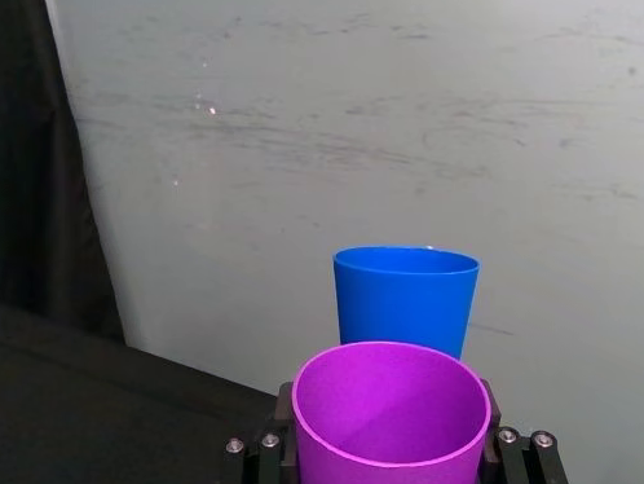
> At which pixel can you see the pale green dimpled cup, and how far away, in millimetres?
Not in view
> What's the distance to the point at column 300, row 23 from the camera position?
About 591 millimeters
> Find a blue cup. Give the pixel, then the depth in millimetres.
column 406, row 295, 211 millimeters
